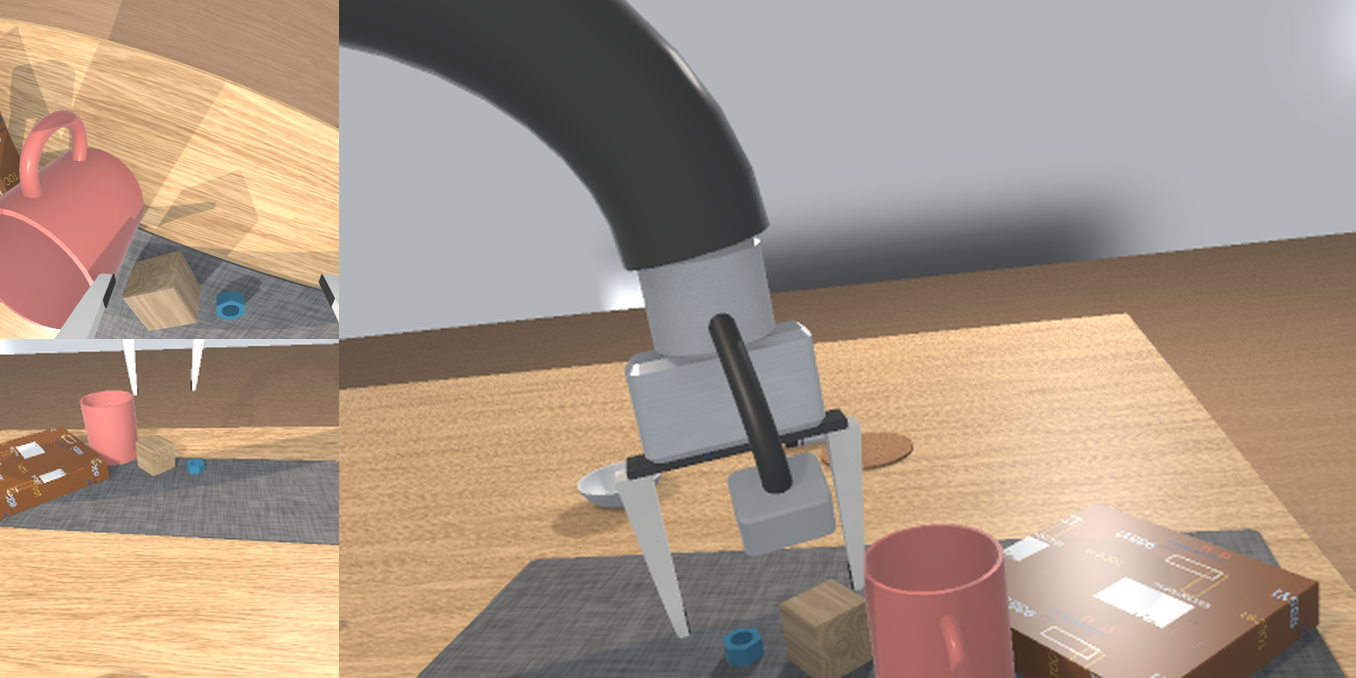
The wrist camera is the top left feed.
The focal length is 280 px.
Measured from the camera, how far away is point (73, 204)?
0.14m

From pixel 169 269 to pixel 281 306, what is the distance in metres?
0.13

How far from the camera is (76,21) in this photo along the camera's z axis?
73.4 centimetres

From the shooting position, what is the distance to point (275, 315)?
23.9 cm

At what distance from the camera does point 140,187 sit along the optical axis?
0.695 ft

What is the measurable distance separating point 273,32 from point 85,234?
0.75 m

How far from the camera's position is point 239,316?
227 mm

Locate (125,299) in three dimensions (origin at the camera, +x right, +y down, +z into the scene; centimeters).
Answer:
(-3.5, 9.8, 19.4)

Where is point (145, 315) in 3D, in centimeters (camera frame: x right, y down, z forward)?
(-2.0, 11.5, 19.8)

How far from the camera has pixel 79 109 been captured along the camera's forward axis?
197 millimetres

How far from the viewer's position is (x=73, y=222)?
12.6 centimetres

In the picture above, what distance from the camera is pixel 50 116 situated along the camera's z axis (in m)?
0.13

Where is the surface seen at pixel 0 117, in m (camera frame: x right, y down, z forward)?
(-0.145, -0.043, 0.203)

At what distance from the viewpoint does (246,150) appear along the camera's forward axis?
7.47 inches
